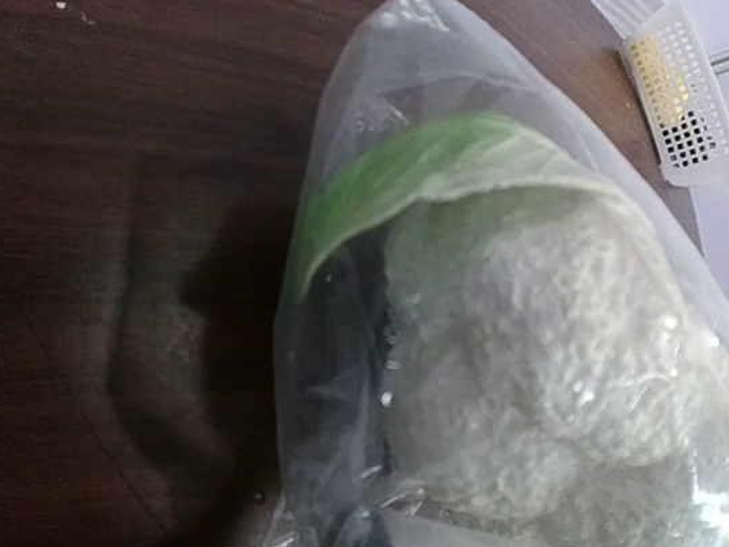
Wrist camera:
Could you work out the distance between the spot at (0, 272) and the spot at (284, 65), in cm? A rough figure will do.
around 10 centimetres

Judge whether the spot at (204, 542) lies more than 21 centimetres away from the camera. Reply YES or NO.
NO

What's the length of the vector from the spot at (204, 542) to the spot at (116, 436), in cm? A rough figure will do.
around 3 centimetres

